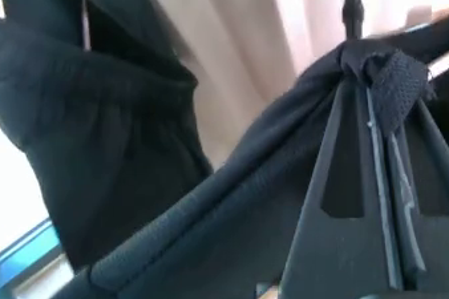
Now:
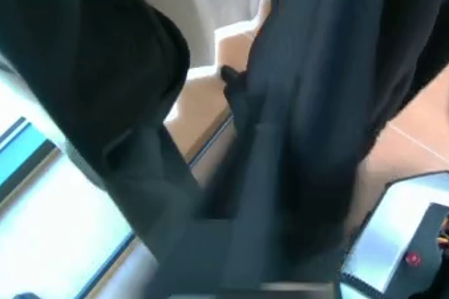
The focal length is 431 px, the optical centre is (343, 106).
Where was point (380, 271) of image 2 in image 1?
out of view
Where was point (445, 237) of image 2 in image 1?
out of view
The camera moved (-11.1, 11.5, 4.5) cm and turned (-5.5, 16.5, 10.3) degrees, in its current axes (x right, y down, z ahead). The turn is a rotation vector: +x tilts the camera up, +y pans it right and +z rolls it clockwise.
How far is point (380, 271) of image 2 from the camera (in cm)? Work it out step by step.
Same point in image 1: out of view, so can't triangulate
Depth by eye ~ 89.9 cm
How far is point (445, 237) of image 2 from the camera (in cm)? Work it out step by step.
Same point in image 1: out of view, so can't triangulate
Depth by eye ~ 110.2 cm
